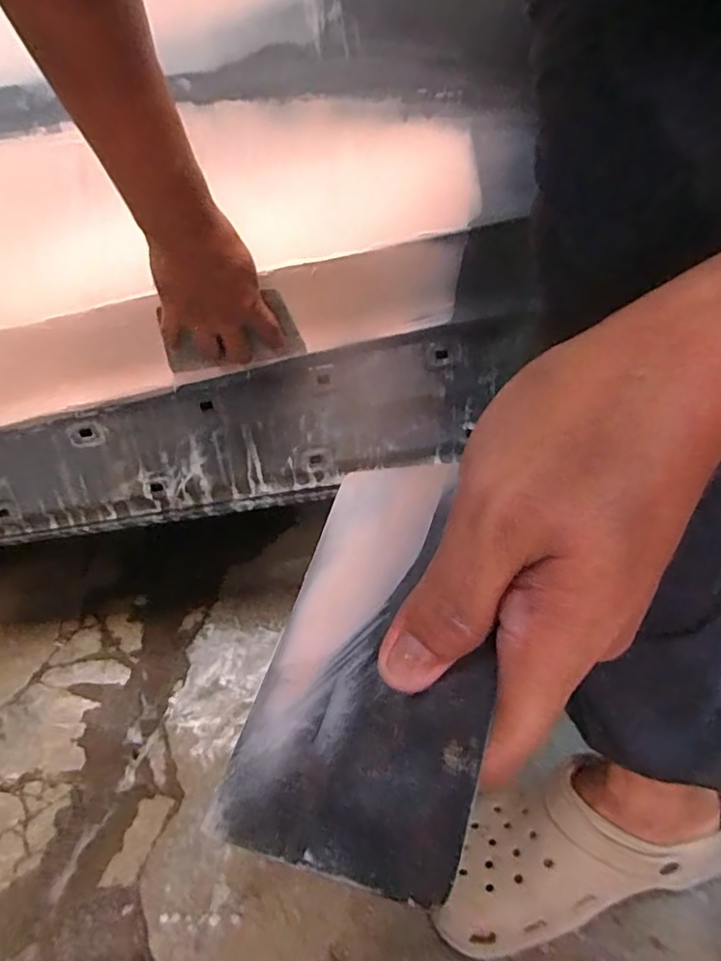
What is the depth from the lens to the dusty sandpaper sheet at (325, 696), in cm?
19.1
